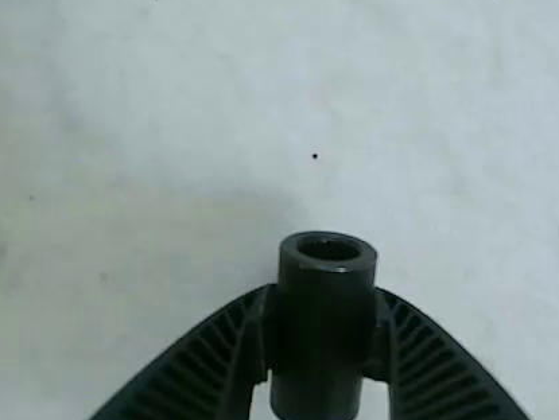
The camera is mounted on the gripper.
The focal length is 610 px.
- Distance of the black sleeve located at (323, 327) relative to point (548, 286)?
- 2.3 inches
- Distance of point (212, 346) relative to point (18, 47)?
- 3.0 inches
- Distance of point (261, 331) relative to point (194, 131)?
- 1.9 inches
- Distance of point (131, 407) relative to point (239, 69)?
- 2.8 inches
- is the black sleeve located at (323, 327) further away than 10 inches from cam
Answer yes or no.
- no
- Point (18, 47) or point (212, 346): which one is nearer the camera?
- point (212, 346)
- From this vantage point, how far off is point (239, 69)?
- 5.2 inches
